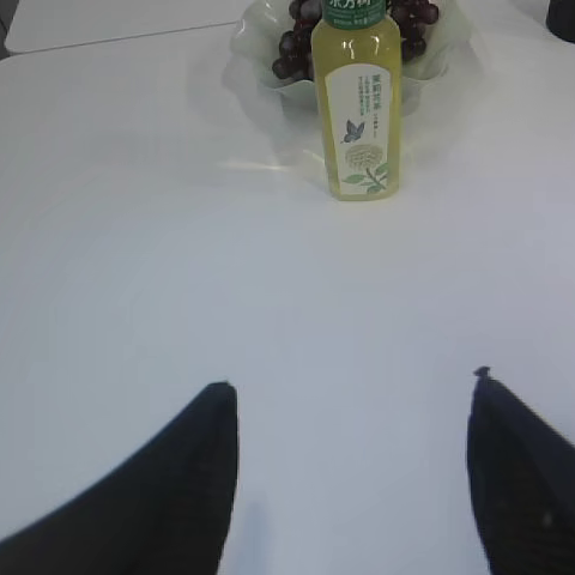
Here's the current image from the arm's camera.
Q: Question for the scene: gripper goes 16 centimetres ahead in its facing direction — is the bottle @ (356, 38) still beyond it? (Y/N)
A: Y
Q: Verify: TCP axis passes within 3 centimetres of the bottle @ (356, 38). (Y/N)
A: N
